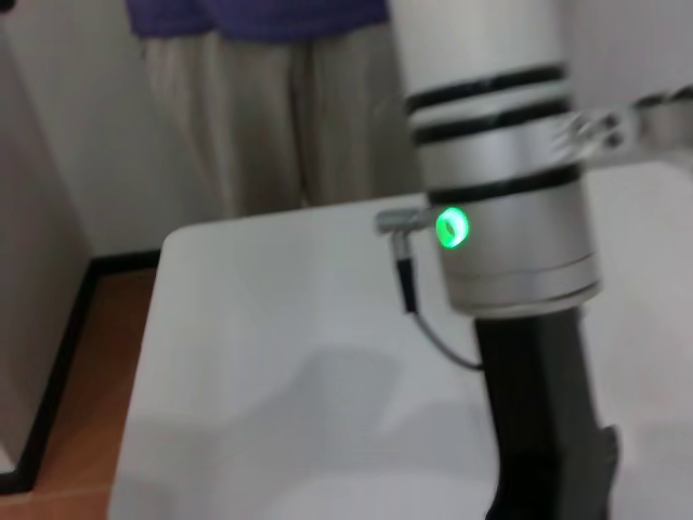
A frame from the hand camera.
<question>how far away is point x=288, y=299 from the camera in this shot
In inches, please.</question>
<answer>23.1 in</answer>
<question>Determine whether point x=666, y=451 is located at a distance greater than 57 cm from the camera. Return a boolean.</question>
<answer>False</answer>
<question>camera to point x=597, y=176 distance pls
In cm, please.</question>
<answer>71.9 cm</answer>
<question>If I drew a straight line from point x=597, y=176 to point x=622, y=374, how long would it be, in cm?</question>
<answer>30.7 cm</answer>
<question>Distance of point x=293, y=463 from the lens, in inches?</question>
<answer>17.3 in</answer>
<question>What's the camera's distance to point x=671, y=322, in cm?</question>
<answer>51.7 cm</answer>
